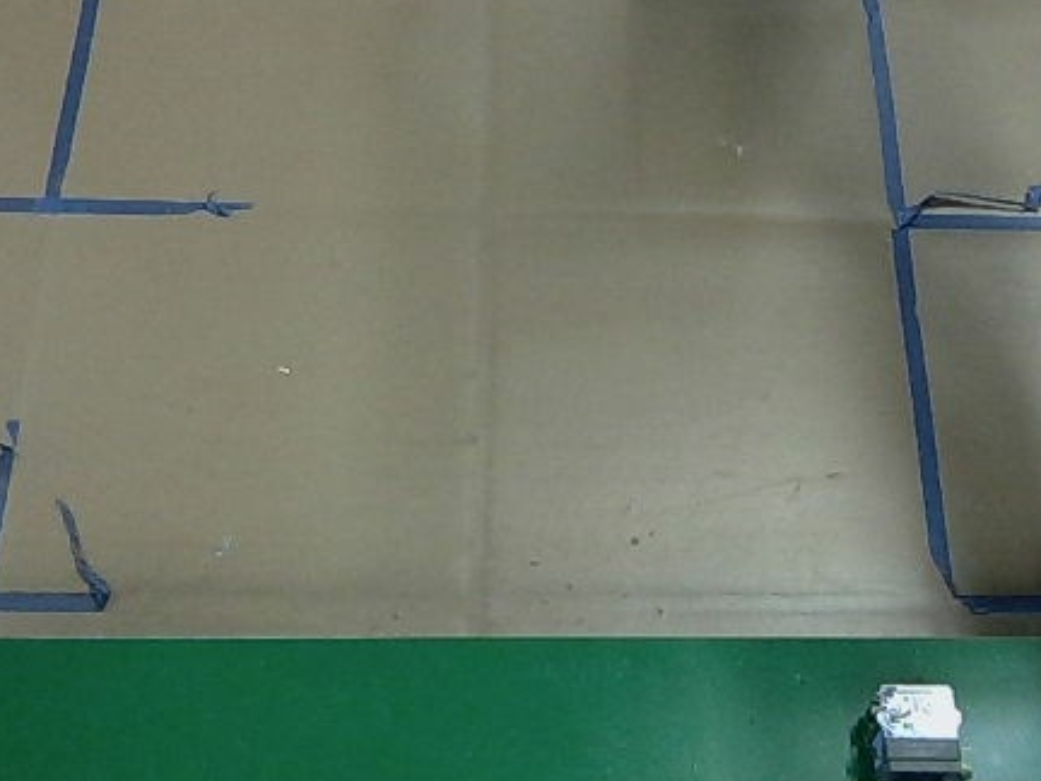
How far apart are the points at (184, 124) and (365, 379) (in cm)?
20.8
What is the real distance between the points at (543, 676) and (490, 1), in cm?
46.7
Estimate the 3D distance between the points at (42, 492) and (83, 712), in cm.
16.6
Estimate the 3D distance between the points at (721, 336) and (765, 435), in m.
0.066
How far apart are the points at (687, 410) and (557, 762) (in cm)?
23.5
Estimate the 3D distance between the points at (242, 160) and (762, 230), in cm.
30.8
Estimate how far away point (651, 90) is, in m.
1.036
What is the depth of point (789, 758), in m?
0.755
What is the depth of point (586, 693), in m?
0.764
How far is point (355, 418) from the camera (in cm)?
90.3
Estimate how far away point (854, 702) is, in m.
0.767
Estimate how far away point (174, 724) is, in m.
0.747
